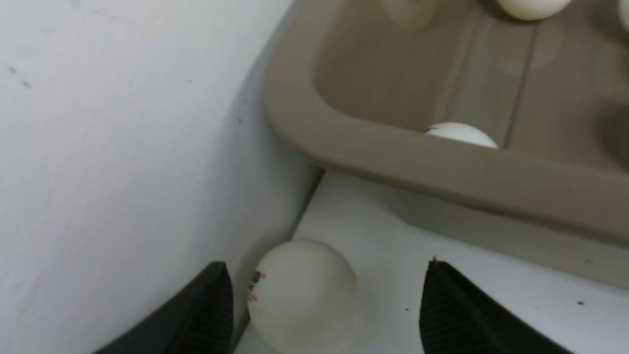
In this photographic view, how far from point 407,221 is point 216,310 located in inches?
4.43

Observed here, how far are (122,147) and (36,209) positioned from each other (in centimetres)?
2.2

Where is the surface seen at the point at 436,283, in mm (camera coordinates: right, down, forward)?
(28, 24, 105)

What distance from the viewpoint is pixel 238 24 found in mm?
127

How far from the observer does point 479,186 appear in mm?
93

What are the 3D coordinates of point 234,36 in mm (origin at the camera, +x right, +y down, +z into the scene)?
(-23, -41, 126)

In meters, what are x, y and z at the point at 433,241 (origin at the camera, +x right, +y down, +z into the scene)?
(0.050, 0.025, 0.190)

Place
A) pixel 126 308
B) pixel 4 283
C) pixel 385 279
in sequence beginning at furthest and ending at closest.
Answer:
pixel 385 279, pixel 126 308, pixel 4 283

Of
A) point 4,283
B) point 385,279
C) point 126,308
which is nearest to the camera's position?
point 4,283

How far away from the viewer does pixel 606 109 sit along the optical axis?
18.9 centimetres

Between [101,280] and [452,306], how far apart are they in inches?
3.07

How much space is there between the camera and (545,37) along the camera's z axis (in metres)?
0.222

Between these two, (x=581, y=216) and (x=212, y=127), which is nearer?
(x=581, y=216)

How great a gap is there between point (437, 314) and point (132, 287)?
0.244 feet

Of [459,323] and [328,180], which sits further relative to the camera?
[328,180]

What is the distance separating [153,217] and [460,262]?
0.407 ft

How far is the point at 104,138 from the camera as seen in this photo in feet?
0.309

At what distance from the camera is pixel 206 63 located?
0.118m

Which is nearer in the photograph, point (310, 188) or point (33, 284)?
point (33, 284)

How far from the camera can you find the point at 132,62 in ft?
0.318

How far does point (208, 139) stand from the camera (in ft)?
0.412

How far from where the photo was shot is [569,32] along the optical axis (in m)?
0.220

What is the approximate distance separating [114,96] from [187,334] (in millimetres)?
51
